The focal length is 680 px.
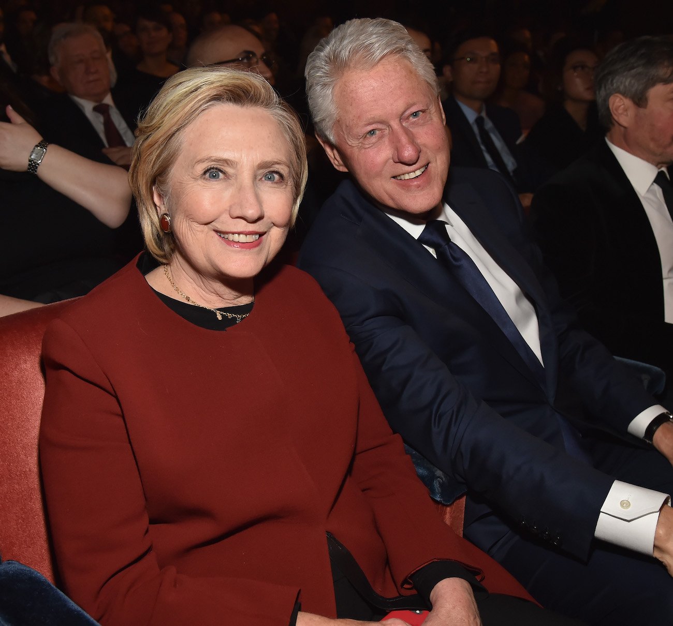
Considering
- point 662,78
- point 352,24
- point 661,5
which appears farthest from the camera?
point 661,5

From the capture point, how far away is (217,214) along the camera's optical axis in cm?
131

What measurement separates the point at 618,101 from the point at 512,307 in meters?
1.20

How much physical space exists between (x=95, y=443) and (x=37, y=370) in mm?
328

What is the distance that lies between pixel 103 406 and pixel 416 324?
2.49 feet

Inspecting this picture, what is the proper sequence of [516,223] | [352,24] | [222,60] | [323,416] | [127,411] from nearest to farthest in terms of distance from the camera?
[127,411]
[323,416]
[352,24]
[516,223]
[222,60]

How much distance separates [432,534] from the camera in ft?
4.61

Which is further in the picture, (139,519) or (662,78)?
(662,78)

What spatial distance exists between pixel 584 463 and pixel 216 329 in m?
0.82

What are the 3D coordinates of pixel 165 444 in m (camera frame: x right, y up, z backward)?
(-0.30, -0.23, -1.18)

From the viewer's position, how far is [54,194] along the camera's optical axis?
2176 millimetres

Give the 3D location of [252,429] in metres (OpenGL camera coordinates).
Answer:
(-0.16, -0.22, -1.28)

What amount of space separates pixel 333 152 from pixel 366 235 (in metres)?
0.26

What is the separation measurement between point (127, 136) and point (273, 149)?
302 centimetres

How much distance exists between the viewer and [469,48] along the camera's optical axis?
4555mm

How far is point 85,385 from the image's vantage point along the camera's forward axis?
44.9 inches

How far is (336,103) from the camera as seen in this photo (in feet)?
5.56

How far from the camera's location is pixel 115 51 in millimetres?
6430

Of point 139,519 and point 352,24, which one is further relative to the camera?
point 352,24

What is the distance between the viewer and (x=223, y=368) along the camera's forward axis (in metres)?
1.28

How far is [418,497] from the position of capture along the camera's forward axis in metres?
1.48

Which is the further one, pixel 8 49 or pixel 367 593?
pixel 8 49

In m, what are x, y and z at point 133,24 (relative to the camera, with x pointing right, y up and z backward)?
(-2.28, 3.25, -7.62)
